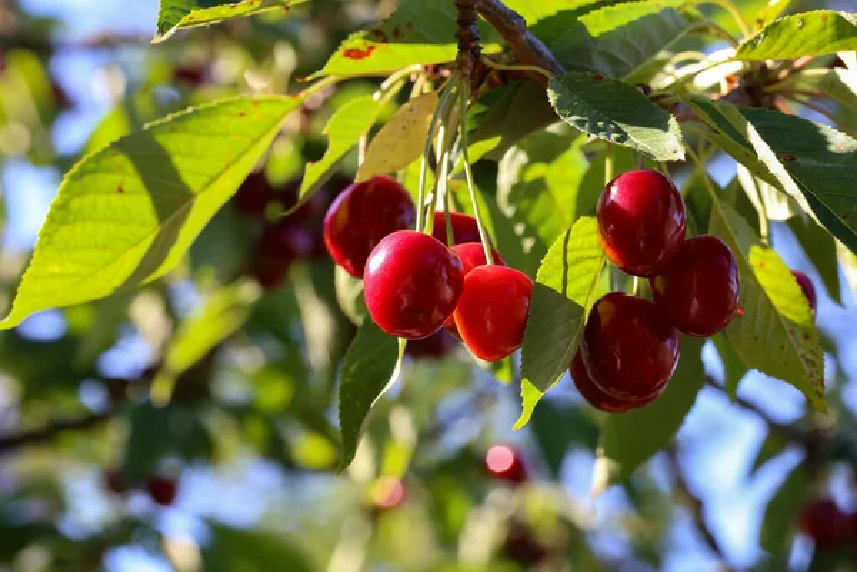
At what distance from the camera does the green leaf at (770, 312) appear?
about 302 mm
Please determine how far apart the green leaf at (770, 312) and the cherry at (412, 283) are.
about 91 mm
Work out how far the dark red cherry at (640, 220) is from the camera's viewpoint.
about 262 mm
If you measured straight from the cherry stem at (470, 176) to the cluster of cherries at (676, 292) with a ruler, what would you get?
about 48 mm
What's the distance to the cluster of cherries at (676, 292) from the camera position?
about 275 mm
